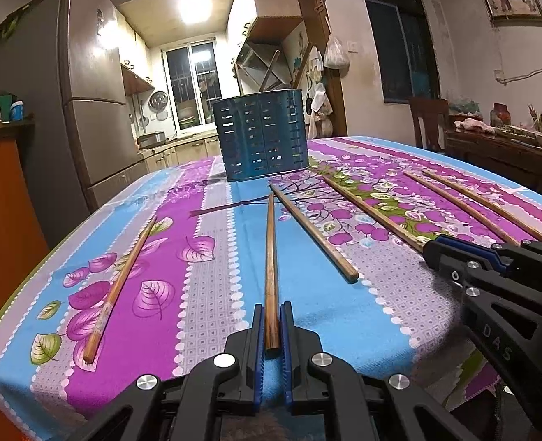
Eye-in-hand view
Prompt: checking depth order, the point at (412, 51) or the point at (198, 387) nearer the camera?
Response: The point at (198, 387)

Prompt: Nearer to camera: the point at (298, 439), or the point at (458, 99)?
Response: The point at (298, 439)

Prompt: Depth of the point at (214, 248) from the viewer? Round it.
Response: 0.22 metres

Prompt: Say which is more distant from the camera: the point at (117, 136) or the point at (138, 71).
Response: The point at (138, 71)

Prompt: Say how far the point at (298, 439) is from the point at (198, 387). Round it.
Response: 0.08 metres

